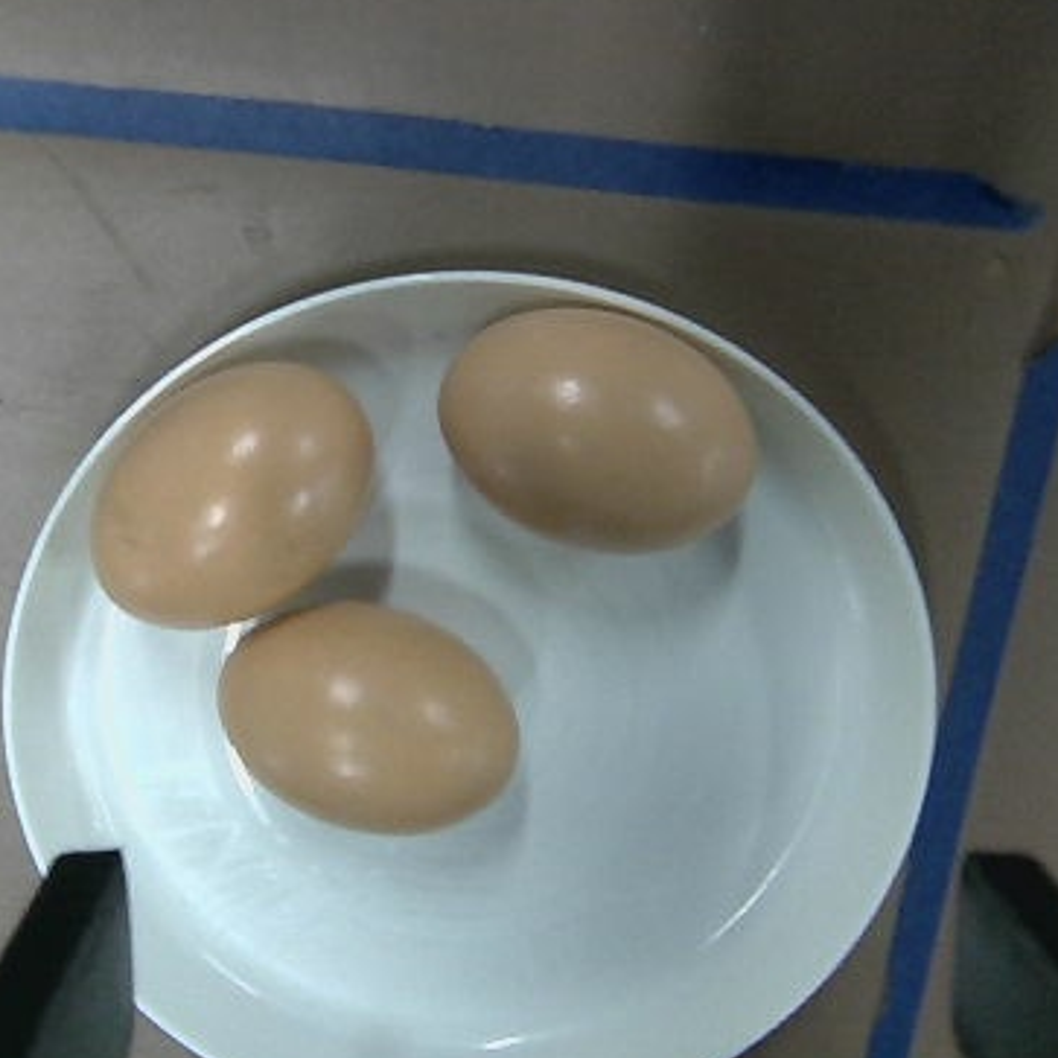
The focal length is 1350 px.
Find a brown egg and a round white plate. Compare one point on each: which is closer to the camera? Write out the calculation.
Brown egg: at (234, 496), depth ≈ 23.4 cm
Round white plate: at (558, 957), depth ≈ 29.7 cm
Compare the depths: 23.4 < 29.7
Answer: brown egg
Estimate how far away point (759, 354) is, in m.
0.26
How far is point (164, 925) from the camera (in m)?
0.29
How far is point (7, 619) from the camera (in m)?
0.28
